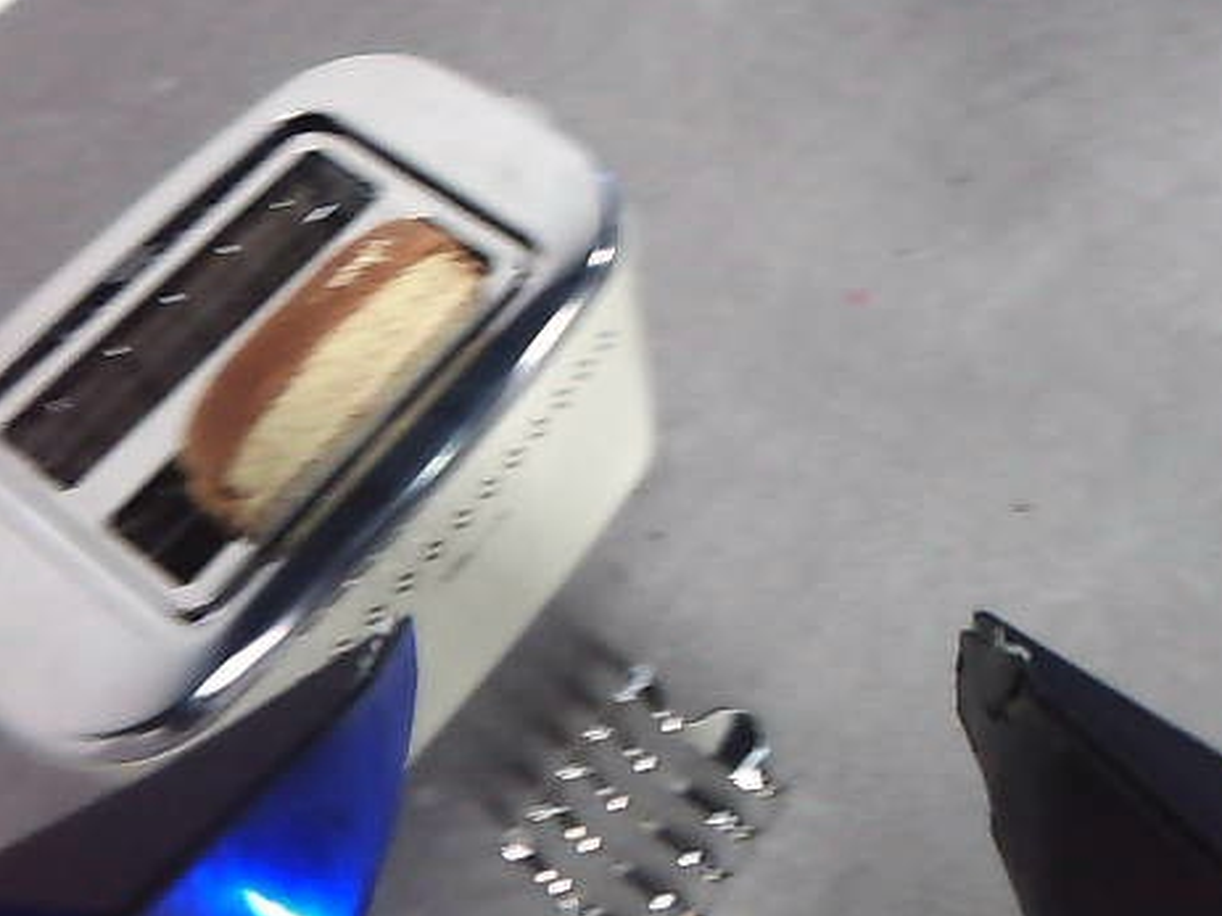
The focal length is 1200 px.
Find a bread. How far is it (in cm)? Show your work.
Location: (328, 362)
Endpoints: (194, 496), (449, 237)
Size in the image = √((449 - 194)² + (496 - 237)²) = 363 px
Physical size ≈ 10.3 cm
Distance = focal length × physical size / size in the image = 1200 × 10.3 / 363 = 34.0 cm
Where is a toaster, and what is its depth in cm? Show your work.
Location: (32, 545)
Endpoints: (13, 732), (589, 155)
Size in the image = √((589 - 13)² + (732 - 155)²) = 815 px
Physical size ≈ 25.1 cm
Distance = focal length × physical size / size in the image = 1200 × 25.1 / 815 = 37.0 cm
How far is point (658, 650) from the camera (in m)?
0.516
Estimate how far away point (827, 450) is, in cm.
55.7
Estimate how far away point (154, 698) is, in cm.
33.6
